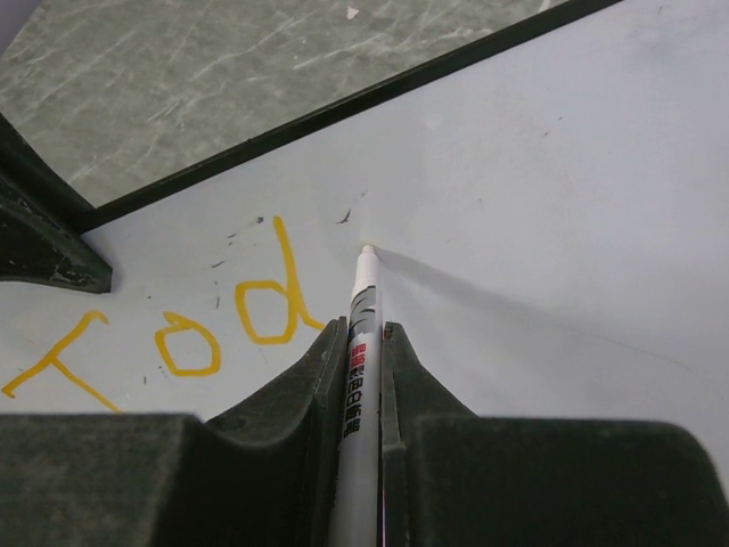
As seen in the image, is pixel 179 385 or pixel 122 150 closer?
pixel 179 385

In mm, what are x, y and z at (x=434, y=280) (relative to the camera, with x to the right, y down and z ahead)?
(28, 3, 196)

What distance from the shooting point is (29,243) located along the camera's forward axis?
178 mm

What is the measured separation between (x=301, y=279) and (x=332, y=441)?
109 millimetres

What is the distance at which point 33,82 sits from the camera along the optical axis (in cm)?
51.5

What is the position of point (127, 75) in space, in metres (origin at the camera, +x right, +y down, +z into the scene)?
(-0.229, -0.191, 0.483)

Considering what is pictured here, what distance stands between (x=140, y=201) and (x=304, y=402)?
0.134 metres

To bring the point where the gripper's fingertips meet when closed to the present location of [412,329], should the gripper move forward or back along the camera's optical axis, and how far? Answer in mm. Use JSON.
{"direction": "forward", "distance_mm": 58}

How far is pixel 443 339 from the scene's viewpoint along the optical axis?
0.209 metres

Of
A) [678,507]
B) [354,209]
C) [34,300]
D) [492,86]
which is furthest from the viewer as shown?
[34,300]

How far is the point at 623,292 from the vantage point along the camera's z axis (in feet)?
0.638

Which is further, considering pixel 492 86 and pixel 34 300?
pixel 34 300

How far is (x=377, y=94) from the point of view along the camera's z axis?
0.165 meters

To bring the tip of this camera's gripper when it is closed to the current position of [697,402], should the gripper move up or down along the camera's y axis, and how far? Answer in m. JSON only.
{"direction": "down", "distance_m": 0.042}

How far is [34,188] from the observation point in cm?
17.5

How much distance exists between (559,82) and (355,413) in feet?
0.413

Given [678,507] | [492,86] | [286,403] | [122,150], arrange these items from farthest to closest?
[122,150]
[492,86]
[286,403]
[678,507]

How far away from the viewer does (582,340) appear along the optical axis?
0.207 m

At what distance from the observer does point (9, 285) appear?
20.7 centimetres

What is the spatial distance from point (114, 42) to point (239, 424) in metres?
0.541

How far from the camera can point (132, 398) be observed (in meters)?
0.232

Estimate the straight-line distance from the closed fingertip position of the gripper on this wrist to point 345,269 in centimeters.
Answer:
5.1

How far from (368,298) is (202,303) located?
0.086 meters

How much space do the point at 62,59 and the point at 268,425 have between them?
57.8 centimetres

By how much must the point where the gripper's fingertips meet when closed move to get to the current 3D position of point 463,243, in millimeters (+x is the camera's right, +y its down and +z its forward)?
(37, -30, 39)

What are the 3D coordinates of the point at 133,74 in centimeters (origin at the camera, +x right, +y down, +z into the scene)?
(-22.1, -19.1, 48.0)

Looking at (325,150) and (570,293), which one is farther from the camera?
(570,293)
